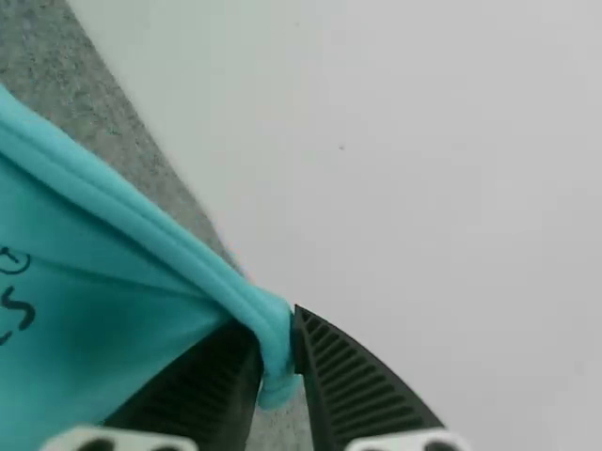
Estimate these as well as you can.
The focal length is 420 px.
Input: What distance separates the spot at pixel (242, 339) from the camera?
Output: ~108 mm
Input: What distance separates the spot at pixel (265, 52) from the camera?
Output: ~263 mm
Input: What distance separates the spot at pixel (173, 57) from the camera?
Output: ~273 mm
